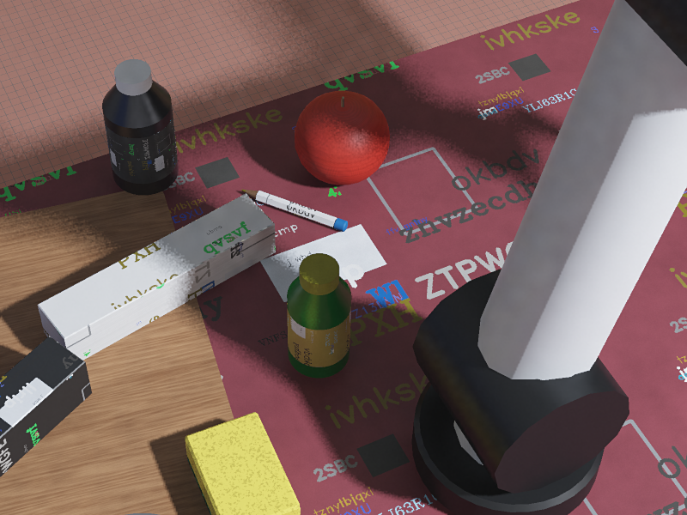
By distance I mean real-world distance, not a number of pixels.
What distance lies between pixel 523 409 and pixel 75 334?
1.197ft

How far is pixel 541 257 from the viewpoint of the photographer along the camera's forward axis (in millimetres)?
879

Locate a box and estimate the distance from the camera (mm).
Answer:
(159, 277), 1125 mm

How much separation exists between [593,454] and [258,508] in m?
0.242

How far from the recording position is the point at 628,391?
1111mm

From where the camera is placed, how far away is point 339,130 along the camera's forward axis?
118.8 cm

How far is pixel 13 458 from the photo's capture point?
3.450ft

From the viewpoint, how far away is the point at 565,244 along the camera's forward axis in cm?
86.1

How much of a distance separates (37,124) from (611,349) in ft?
4.139

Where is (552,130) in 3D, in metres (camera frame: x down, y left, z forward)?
(-0.116, -0.192, 1.293)

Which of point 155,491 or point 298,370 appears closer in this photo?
point 155,491

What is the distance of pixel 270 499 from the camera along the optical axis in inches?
39.60

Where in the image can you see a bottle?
(140, 130)

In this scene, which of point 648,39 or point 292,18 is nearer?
point 648,39

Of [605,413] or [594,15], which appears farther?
[594,15]

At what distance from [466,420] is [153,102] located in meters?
0.394

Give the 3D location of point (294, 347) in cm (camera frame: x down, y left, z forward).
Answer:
(7.0, 3.8, 109.6)

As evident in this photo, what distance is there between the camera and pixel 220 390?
110.3 centimetres

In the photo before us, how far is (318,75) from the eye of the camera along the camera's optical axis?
7.351ft
